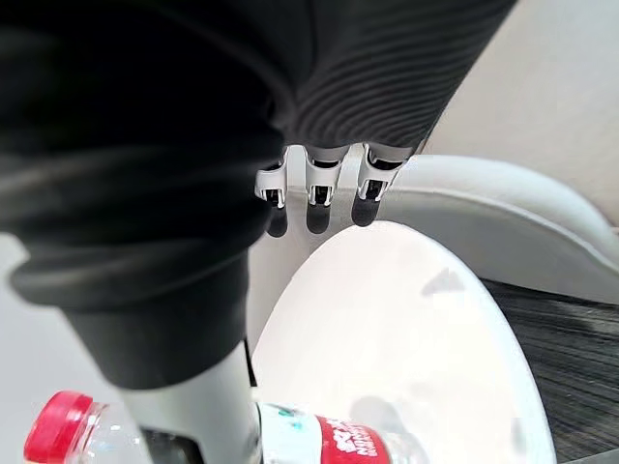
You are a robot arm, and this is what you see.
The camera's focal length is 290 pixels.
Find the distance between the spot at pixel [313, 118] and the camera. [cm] It's roughly 6.5 cm from the lens.
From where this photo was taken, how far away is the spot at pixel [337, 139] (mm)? The depth is 75 mm.
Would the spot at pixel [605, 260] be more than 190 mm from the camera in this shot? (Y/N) Y
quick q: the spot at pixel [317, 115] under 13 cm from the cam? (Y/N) Y
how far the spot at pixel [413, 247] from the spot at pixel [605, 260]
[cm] Best guess: 23.8 cm.
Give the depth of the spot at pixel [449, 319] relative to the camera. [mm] 217 mm.
